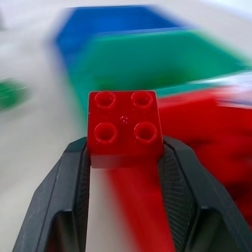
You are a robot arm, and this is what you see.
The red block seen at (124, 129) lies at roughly 90 mm from the camera.
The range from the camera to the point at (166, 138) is 94 mm.
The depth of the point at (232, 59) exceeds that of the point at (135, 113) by 133 mm.
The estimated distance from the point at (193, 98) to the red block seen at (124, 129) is 88 mm.
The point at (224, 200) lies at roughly 60 mm from the camera.
